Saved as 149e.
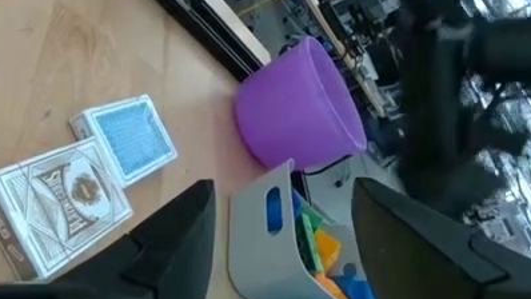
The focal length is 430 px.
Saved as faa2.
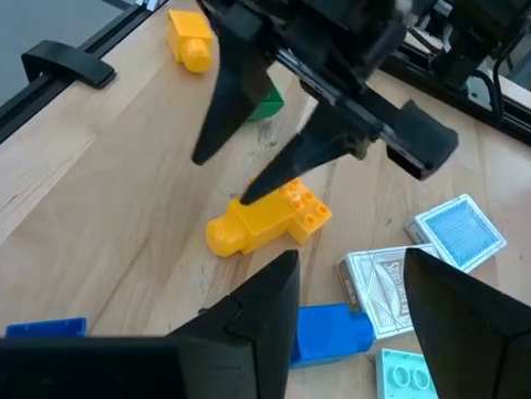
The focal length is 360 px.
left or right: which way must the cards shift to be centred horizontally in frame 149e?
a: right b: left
a
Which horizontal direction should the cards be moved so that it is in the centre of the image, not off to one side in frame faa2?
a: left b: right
a
